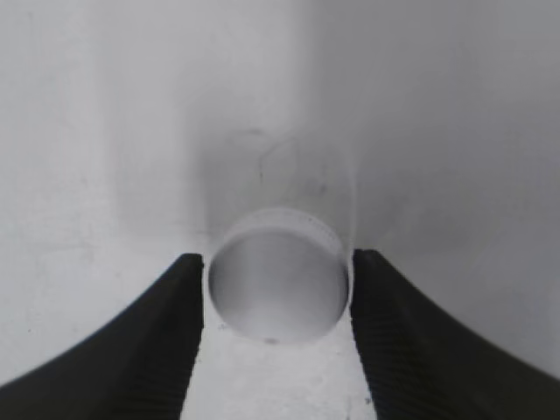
how far r the fingers from the cap at (278,282)
(Unit: cm)
=> 0.9 cm.
